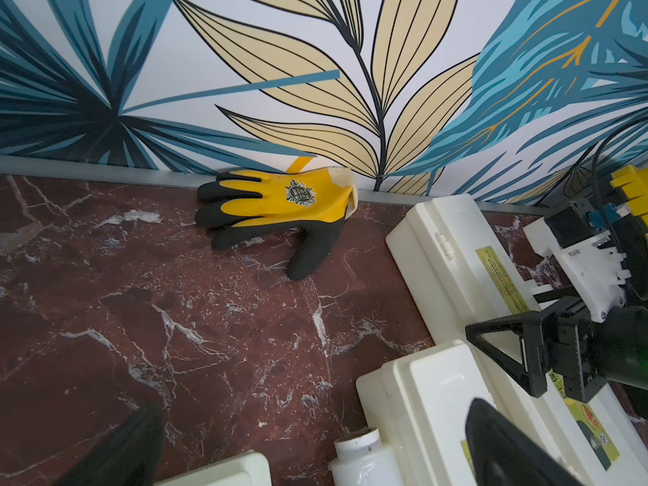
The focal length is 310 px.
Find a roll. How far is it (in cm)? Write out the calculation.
Position in the image: (370, 479)
Edges: (335, 483), (398, 468)
Span in the image = √((398 - 335)² + (483 - 468)²) = 65 px
Physical span ≈ 5.0 cm
Depth = focal length × physical span / span in the image = 310 × 5.0 / 65 = 23.8 cm
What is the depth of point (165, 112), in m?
0.310
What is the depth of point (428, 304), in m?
0.376
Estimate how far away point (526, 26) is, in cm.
32.5
